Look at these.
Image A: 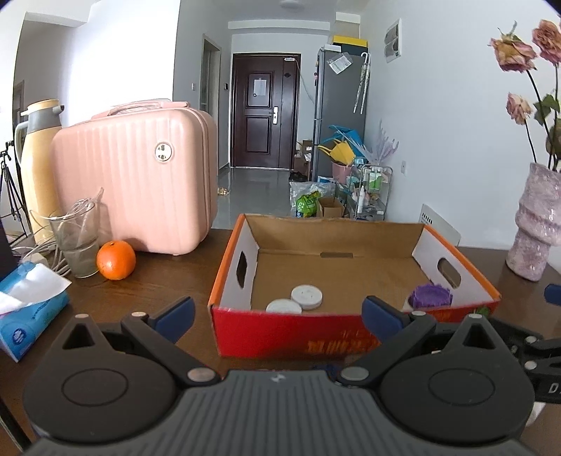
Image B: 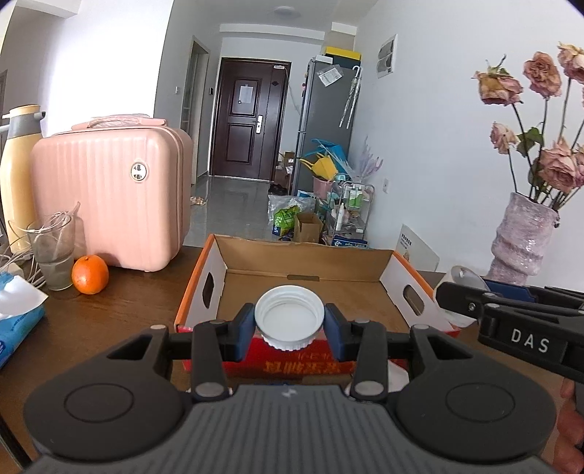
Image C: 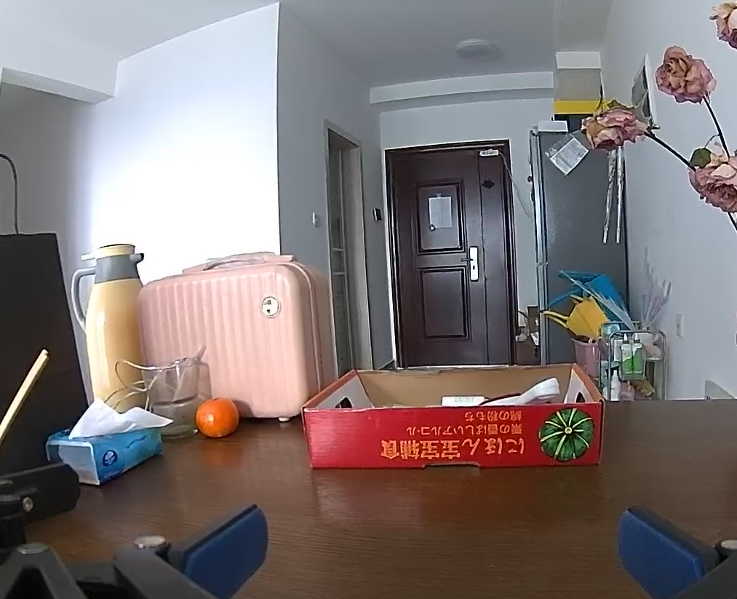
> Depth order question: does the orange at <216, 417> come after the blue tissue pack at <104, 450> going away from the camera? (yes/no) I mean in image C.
yes
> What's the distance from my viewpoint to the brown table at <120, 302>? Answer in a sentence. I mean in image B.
It's 0.33 m away.
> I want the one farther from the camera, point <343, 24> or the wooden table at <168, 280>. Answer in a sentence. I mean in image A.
Point <343, 24> is deeper.
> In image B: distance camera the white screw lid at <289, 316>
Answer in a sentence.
It's about 0.15 m away.
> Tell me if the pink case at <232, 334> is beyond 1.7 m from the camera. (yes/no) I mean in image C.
no
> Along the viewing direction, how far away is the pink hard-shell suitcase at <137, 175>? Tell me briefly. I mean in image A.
Somewhere near 0.33 m.
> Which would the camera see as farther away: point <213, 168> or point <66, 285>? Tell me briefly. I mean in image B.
Probably point <213, 168>.
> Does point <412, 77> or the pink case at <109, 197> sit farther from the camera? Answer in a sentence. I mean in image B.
That would be point <412, 77>.
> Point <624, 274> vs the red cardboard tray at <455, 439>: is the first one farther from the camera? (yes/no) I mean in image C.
yes
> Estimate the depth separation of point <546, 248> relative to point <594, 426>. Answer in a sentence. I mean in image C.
My estimate is 2.59 m.
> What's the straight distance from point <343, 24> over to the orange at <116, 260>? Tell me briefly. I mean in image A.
Looks like 3.72 m.
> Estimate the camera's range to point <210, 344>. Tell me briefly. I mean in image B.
Approximately 0.08 m.
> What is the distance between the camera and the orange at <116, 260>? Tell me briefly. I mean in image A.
0.32 m, roughly.
